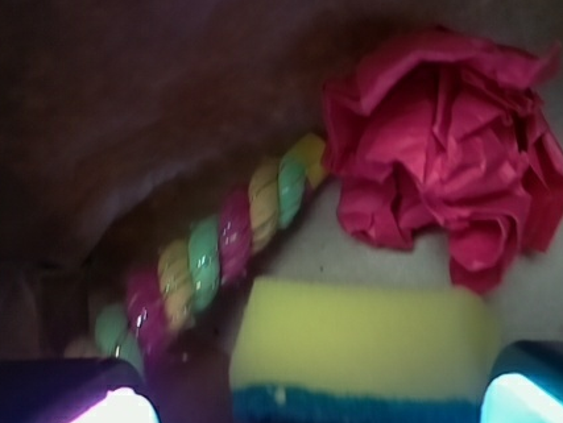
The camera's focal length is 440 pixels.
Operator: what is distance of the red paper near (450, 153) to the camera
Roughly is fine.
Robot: 8 cm
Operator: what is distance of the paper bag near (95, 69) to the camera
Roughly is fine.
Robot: 9 cm
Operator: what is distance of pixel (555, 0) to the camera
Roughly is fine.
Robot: 10 cm
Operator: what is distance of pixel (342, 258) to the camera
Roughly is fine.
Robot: 12 cm
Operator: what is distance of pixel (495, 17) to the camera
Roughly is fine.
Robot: 11 cm
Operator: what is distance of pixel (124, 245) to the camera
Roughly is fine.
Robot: 13 cm
